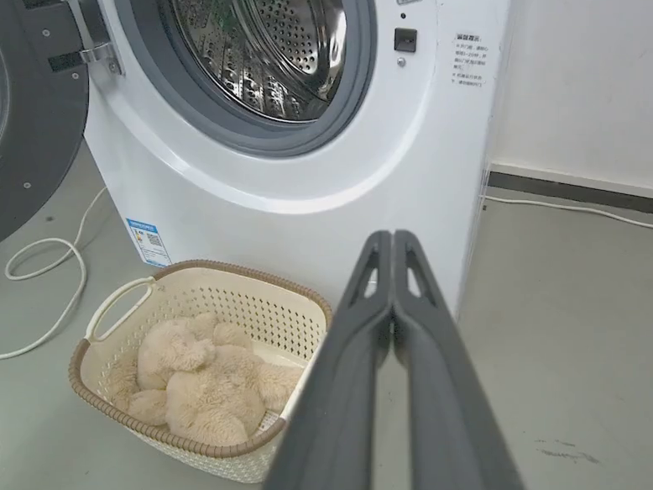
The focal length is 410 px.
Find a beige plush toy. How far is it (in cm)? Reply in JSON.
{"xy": [211, 385], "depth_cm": 51.4}
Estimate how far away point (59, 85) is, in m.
0.505
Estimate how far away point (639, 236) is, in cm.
91.6
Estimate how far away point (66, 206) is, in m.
1.025
